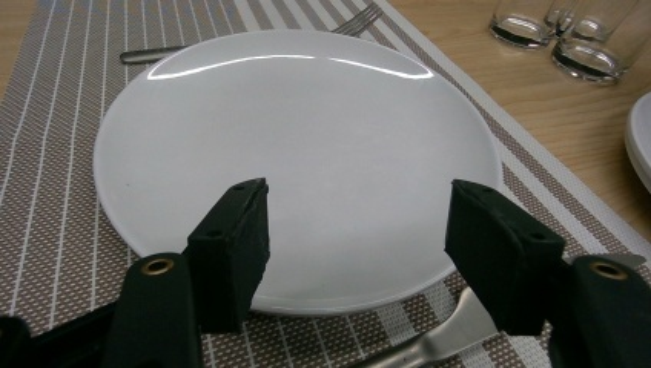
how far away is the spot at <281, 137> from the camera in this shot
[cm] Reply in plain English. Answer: The range from the camera to the spot at <281, 137> is 18.6 cm.
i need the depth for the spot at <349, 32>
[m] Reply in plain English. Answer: In camera coordinates, the spot at <349, 32> has a depth of 0.279 m.
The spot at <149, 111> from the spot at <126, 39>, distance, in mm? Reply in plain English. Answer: The 3D distance between the spot at <149, 111> and the spot at <126, 39> comes to 109 mm.
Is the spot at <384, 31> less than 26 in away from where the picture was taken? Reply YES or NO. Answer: YES
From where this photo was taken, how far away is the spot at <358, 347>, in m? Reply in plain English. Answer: In this image, the depth of the spot at <358, 347> is roughly 0.124 m.
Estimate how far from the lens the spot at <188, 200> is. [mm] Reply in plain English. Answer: In camera coordinates, the spot at <188, 200> has a depth of 152 mm.
